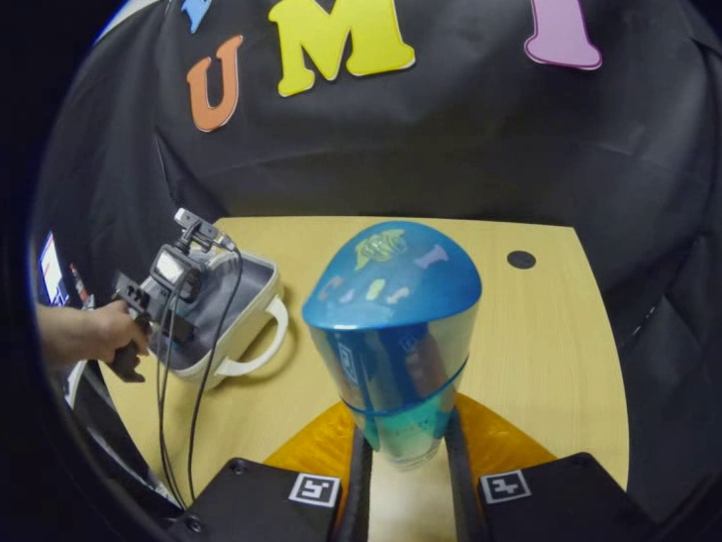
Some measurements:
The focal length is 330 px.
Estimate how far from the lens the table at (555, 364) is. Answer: Depth: 35.5 centimetres.
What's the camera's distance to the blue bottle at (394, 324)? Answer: Estimated at 6.1 centimetres.
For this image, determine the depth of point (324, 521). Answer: 5.4 centimetres or so.
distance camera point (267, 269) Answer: It's about 55.7 centimetres away.
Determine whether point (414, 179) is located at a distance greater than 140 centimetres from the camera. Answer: no
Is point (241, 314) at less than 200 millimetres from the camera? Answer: no
